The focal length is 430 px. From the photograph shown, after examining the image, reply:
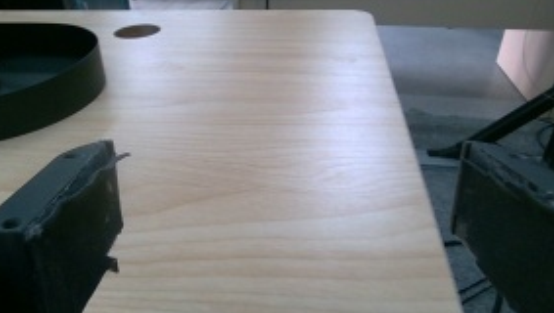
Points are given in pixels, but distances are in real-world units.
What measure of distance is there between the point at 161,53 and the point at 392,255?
0.951 feet

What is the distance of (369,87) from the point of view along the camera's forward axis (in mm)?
318

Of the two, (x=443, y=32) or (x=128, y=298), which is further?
(x=443, y=32)

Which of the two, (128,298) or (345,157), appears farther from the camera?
(345,157)

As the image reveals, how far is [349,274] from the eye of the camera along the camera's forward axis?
6.79 inches

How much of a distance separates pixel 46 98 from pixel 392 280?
9.10 inches

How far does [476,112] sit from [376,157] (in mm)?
1582

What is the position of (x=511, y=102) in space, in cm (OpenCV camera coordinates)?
(92.3, -21.4, 172.1)

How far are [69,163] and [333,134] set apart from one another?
0.646ft

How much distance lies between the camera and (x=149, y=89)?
320 mm

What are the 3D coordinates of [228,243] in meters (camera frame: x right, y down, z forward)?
(-0.022, 0.038, 0.186)

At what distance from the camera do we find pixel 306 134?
263 millimetres

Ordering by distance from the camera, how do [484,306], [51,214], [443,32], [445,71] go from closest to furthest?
[51,214], [484,306], [445,71], [443,32]

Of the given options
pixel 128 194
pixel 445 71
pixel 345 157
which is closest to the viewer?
pixel 128 194

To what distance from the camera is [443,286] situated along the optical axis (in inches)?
6.62

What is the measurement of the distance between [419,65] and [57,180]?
2140 millimetres

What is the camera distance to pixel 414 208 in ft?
0.675

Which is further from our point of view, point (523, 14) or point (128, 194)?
point (523, 14)

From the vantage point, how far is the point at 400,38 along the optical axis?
92.98 inches

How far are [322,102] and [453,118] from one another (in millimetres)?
1457

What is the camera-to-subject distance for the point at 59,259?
0.068 metres

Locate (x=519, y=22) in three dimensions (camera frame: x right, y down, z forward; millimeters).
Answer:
(803, -446, 1437)

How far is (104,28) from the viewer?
0.454 metres
